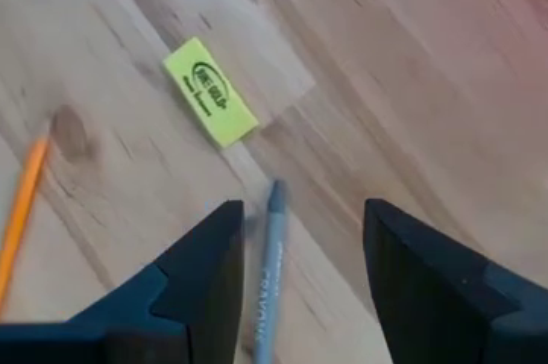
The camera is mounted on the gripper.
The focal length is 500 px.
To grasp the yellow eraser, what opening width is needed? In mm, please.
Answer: approximately 20 mm
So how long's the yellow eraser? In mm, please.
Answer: approximately 50 mm
